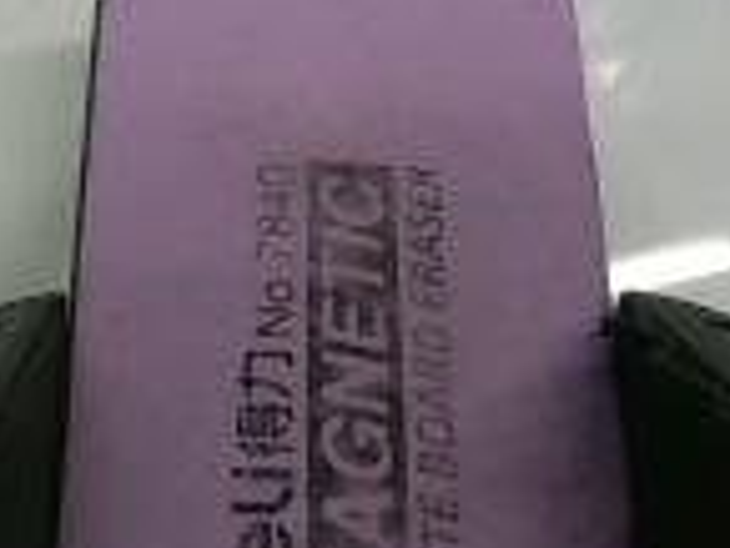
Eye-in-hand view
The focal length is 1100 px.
**Question:** Tell me how far into the scene the purple eraser near x=339, y=470 sits, measured from the camera.
**Answer:** 0.085 m

**Question:** What's the distance to pixel x=370, y=243 from the camera position?
**Answer:** 0.095 m

**Question:** Depth of pixel x=385, y=334 from the viewer?
**Answer:** 0.091 m

**Question:** the depth at pixel x=455, y=339?
**Answer:** 0.092 m

**Question:** What depth would a depth sensor at the camera report for pixel x=425, y=289?
**Answer:** 0.094 m

**Question:** How far is pixel x=440, y=470 from me, looking through this camera?
**Answer:** 0.087 m

**Question:** What's the distance to pixel x=354, y=384 from the camera position?
**Answer:** 0.089 m

